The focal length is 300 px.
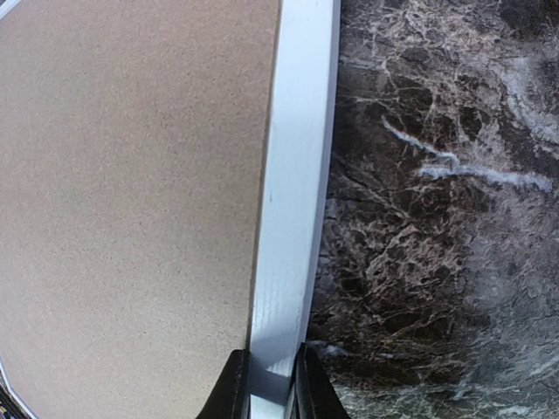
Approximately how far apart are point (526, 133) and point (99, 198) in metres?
0.162

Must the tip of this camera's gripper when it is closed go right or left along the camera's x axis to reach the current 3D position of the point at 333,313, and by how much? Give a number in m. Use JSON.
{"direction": "right", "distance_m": 0.020}

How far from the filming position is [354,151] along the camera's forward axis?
8.8 cm

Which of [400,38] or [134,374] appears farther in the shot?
[134,374]

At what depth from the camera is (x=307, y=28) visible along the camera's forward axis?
0.077 meters

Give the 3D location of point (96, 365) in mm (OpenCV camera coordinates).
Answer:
(-103, 91, 138)

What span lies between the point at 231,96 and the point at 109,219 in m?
0.072

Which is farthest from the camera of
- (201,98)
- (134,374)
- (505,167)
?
(134,374)

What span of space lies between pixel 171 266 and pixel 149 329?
3.5 cm

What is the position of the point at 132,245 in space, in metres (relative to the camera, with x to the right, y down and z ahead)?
(-0.056, 0.014, 0.112)

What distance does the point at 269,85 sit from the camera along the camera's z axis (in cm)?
8.9

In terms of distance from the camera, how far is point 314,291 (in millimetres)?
96

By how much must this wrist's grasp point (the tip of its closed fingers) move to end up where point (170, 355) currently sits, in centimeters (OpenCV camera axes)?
(-4.4, 1.1, 2.0)

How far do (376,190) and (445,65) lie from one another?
0.152ft

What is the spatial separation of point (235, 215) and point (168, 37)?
0.074 meters

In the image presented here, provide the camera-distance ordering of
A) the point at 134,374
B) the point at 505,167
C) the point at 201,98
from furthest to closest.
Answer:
the point at 134,374 > the point at 201,98 > the point at 505,167

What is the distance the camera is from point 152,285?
11.1cm

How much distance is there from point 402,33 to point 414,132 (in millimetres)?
33

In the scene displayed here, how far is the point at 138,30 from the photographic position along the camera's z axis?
101 millimetres

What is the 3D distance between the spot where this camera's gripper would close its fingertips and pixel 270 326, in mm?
20

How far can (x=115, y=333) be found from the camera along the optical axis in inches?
4.93

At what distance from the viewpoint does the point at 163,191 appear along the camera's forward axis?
104 mm

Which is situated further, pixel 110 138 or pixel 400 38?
pixel 110 138

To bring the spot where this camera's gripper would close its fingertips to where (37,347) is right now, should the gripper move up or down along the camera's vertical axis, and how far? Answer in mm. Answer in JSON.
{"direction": "down", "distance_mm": 52}

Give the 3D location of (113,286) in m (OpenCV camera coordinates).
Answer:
(-0.072, 0.035, 0.120)

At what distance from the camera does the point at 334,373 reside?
96 mm
